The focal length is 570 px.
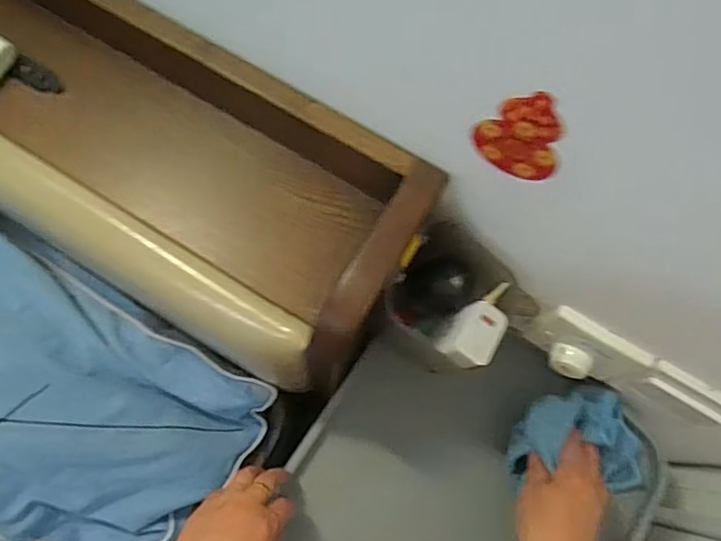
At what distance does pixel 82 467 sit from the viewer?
57.0 centimetres

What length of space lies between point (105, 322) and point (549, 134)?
499mm

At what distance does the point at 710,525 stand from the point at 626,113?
1.474 feet

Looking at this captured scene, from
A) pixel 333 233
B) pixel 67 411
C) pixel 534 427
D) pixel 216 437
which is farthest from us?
pixel 216 437

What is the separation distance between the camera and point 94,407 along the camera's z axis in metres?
0.596

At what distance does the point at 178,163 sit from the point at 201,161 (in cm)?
2.0

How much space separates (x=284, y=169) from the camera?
1.507ft

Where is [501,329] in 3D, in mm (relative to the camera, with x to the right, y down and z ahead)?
(108, 46, 440)

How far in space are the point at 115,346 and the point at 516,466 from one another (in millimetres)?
429

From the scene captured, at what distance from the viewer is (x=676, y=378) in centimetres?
46.7

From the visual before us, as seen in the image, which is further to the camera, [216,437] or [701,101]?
[216,437]

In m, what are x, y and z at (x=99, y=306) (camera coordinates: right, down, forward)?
(-0.288, 0.040, 0.609)

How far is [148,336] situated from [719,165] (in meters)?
0.593

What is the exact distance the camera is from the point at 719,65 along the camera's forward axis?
20.89 inches

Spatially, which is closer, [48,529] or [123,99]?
[123,99]

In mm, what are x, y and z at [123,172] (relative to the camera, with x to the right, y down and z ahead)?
(-197, -82, 461)

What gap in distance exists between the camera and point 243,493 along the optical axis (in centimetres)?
45.7

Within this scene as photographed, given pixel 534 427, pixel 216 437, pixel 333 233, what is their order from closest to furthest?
pixel 333 233
pixel 534 427
pixel 216 437

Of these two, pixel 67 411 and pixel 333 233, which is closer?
pixel 333 233

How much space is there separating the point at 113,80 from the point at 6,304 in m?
0.277

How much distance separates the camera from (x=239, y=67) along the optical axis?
16.08 inches

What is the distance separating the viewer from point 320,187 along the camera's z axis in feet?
1.496

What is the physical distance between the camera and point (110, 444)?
1.899ft
